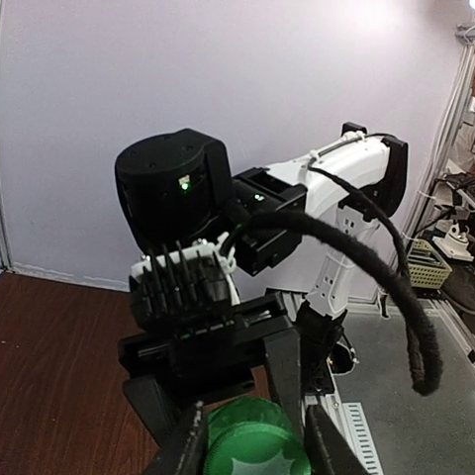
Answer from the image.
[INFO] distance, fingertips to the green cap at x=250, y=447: 0.012m.
